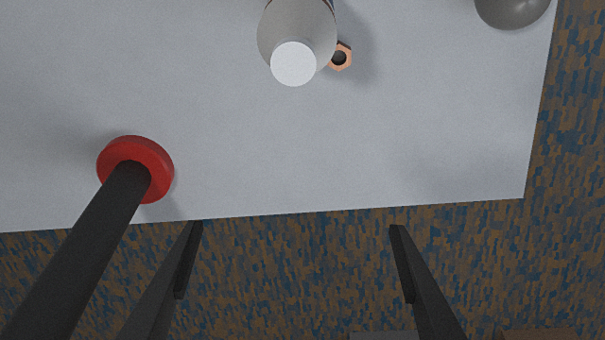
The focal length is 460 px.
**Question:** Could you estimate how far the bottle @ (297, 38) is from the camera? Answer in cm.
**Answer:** Somewhere near 30.0 centimetres.

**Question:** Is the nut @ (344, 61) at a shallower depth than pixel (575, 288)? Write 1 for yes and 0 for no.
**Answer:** 1

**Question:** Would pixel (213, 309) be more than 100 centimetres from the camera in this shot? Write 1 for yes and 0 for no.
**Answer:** 1

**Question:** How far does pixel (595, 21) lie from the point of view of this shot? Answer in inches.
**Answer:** The depth is 50.7 inches.

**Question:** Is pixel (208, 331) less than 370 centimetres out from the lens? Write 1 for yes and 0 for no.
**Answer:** 1

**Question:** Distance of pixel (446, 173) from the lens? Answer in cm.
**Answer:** That's 56.7 centimetres.

